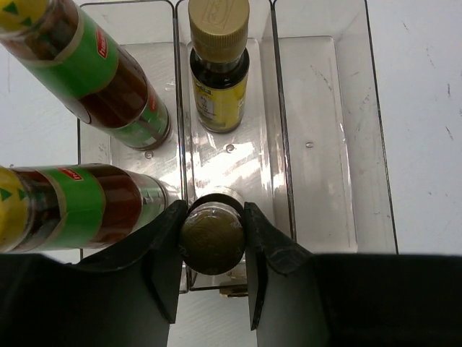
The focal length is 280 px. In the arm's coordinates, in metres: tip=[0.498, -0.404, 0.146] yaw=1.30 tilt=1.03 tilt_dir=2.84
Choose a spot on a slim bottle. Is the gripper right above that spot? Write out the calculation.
Slim bottle: pixel (211, 246)
Going straight down, the gripper lands at: (215, 208)
Error right in the image ≈ -0.003 m
Error up in the image ≈ -0.016 m
Image right, in the arm's axes = (cos(yaw), sin(yaw)) = (cos(1.30), sin(1.30)) = (0.267, 0.964)
Image up, in the arm's axes = (-sin(yaw), cos(yaw)) = (-0.964, 0.267)
Move = error right × image right + error up × image up = -0.003 × (0.267, 0.964) + (-0.016) × (-0.964, 0.267) = (0.015, -0.007) m
Target = tip + move = (0.498, -0.404) + (0.015, -0.007) = (0.513, -0.411) m
Length of the move = √(0.015² + (-0.007)²) = 0.017 m
Lined up (within 0.02 m)? 0.017 < 0.02, so yes
